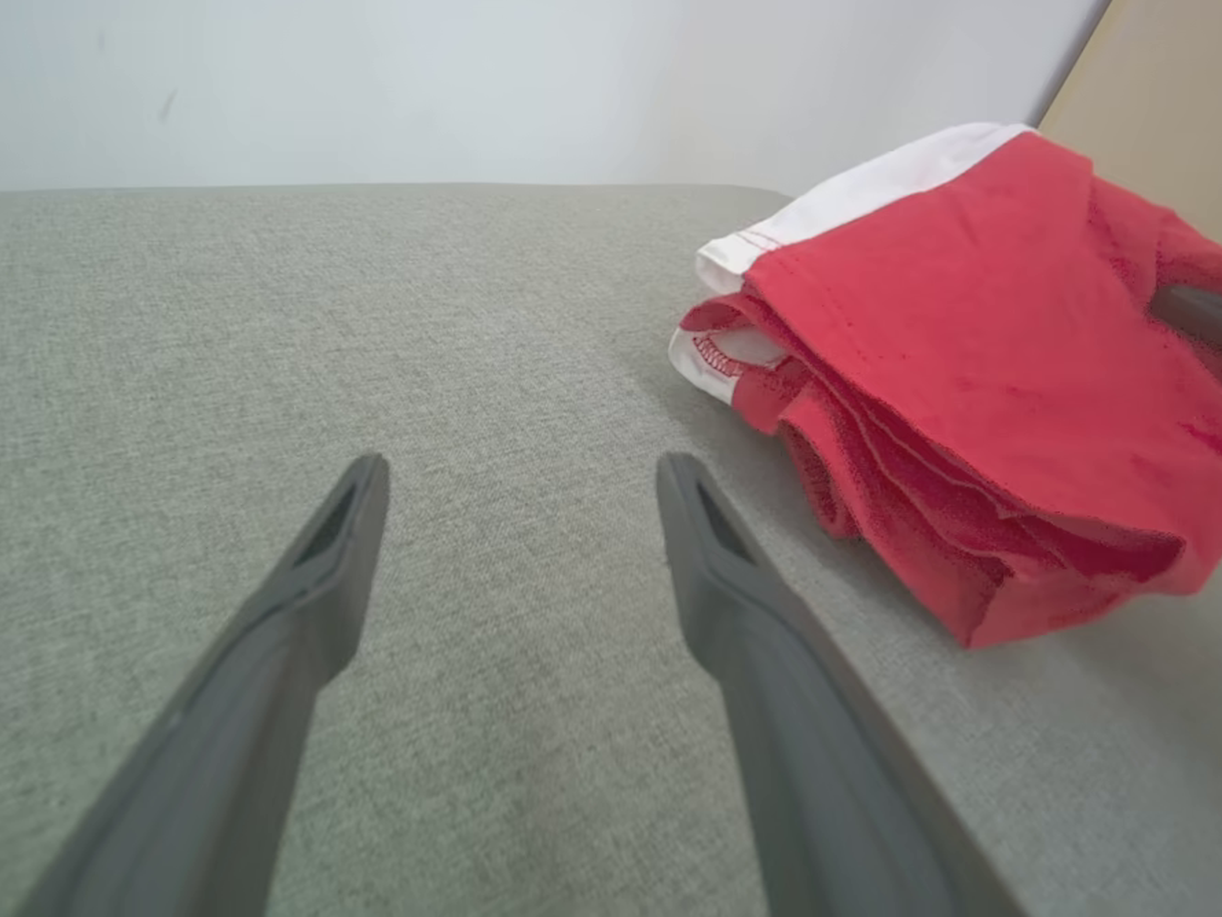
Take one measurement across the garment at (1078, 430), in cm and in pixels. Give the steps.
Physical size ≈ 15.3 cm
Edges: (843, 176), (1210, 572)
Size in pixels = √((1210 − 843)² + (572 − 176)²) = 540 px
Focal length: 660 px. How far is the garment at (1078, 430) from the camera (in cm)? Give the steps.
Depth = focal length × physical size / size in pixels = 660 × 15.3 / 540 = 18.7 cm
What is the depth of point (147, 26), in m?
0.388
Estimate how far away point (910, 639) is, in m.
0.181
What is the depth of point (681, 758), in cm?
13.8
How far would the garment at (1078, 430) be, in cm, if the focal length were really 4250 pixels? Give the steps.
Depth = focal length × physical size / size in pixels = 4250 × 15.3 / 540 = 120.4 cm
